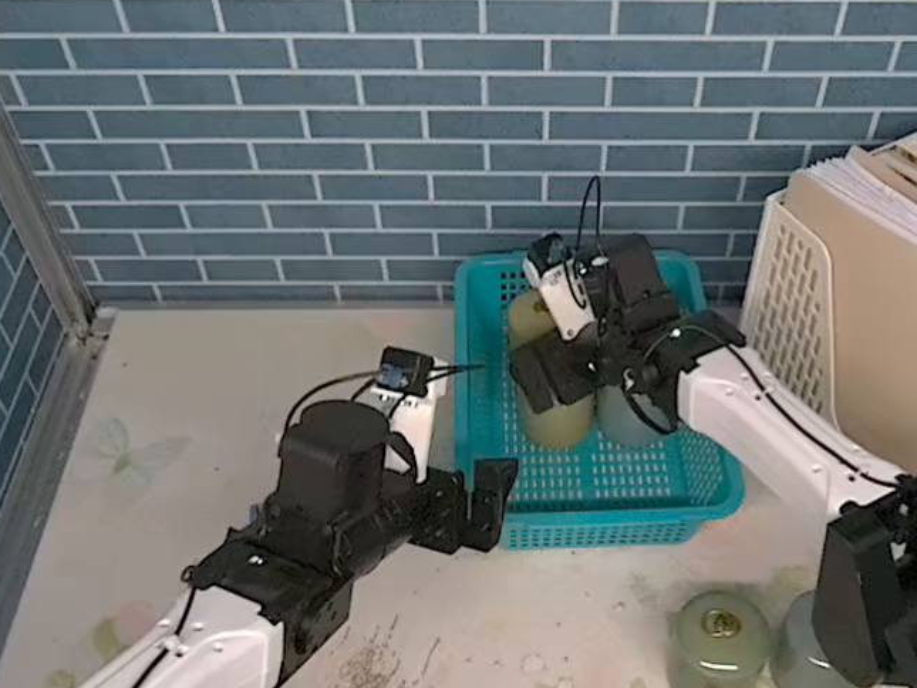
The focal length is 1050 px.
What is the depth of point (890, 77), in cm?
104.8
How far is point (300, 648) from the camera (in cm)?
62.4
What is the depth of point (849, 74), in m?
1.05
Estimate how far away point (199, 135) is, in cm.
109.8
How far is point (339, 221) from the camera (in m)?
1.18
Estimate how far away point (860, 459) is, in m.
0.69
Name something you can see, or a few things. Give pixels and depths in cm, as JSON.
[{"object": "green canister", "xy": [717, 643], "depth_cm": 87.3}]
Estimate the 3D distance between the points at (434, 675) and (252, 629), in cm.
39.3
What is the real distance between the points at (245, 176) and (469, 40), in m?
0.30
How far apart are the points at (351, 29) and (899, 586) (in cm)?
70.9
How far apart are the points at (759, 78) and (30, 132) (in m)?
0.75
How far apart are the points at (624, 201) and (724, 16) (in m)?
0.23
